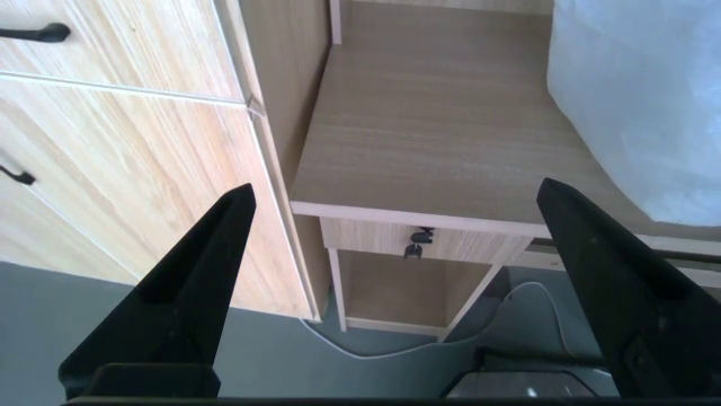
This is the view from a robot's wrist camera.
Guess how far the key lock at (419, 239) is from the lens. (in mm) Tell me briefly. The key lock at (419, 239) sits about 488 millimeters away.
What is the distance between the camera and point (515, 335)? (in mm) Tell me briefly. 1067 millimeters from the camera.
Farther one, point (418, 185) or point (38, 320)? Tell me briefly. Point (38, 320) is further away.
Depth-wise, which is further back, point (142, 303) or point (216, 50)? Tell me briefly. Probably point (216, 50).
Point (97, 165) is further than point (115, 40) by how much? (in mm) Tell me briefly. Around 183 millimeters, I think.
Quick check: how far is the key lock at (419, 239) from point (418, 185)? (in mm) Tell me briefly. Approximately 72 millimeters.
